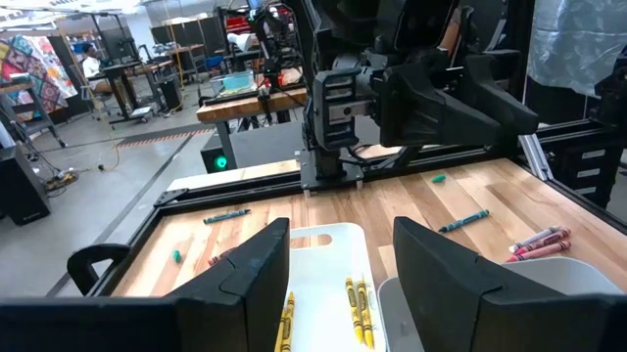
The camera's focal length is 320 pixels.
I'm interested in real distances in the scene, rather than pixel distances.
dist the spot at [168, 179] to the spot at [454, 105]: 329.8 centimetres
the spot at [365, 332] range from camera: 34.2 centimetres
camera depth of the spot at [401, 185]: 62.3 centimetres
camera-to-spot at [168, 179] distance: 311.9 centimetres
